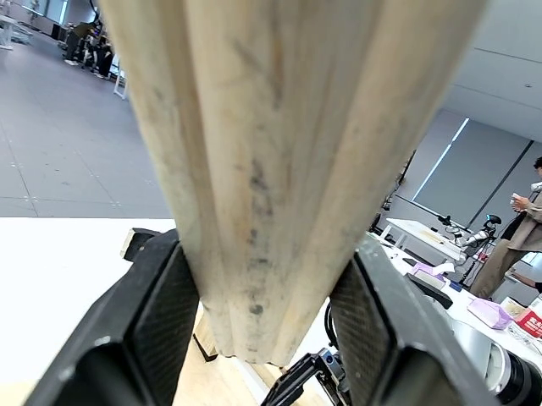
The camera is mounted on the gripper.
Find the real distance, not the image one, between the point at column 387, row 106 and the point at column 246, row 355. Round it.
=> Approx. 0.11 m.
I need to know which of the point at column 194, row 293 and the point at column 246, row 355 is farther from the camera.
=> The point at column 246, row 355.
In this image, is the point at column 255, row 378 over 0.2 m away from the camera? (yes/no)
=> Yes.
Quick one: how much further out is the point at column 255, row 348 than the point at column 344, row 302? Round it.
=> Approx. 0.03 m.
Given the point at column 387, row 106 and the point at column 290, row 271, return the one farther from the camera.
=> The point at column 290, row 271.
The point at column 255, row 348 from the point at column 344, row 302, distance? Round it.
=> Approx. 0.05 m.
